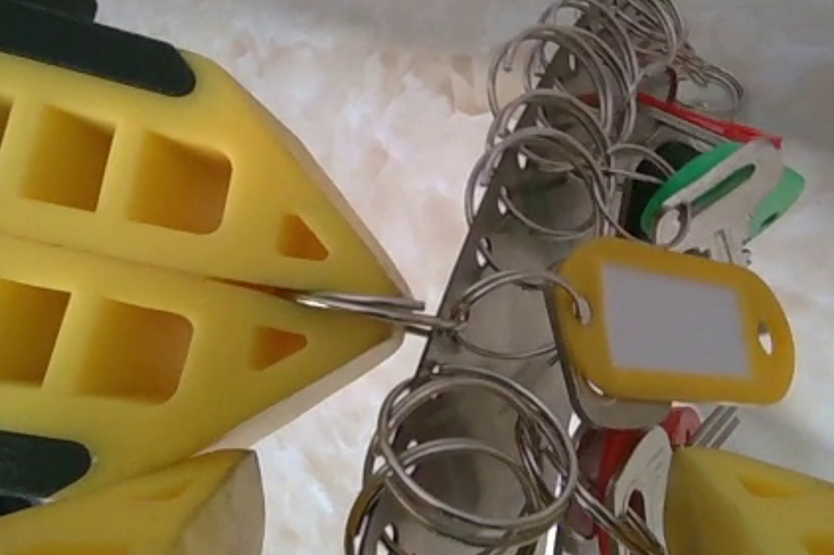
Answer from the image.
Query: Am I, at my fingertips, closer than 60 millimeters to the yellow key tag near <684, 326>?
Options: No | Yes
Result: Yes
